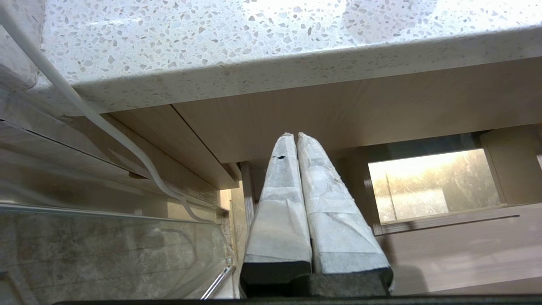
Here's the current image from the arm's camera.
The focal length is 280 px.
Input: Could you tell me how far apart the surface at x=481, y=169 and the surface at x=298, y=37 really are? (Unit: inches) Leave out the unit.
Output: 31.3
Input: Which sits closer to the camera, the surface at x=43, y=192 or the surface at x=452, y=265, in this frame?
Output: surface at x=43, y=192
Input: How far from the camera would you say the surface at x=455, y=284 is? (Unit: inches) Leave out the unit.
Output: 26.7
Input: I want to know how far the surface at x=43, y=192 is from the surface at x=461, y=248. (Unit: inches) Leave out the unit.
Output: 33.9
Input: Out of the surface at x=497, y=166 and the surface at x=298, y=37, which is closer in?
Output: surface at x=298, y=37
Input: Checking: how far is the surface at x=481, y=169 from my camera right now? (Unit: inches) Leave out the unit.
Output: 29.2
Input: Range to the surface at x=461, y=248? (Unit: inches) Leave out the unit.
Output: 27.5
